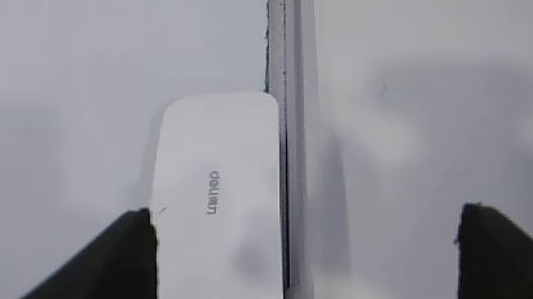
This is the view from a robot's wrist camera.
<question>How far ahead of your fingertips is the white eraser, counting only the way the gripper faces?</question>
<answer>149 millimeters</answer>
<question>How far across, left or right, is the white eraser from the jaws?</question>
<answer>left: 37 millimeters</answer>
